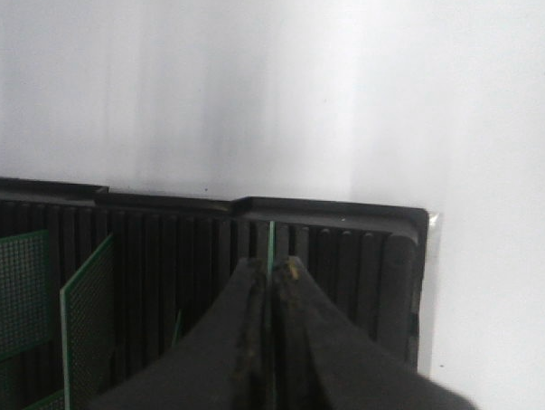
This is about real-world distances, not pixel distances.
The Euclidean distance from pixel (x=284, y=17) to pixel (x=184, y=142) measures 8.6 cm.
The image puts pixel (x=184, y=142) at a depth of 24.7 cm.
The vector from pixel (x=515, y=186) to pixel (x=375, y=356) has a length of 16.8 cm.
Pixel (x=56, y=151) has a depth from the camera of 26.8 cm.
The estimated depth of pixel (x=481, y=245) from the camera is 21.4 cm.
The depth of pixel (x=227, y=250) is 21.0 cm.
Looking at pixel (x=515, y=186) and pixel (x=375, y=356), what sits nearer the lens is pixel (x=375, y=356).
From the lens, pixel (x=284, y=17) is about 22.8 cm away.
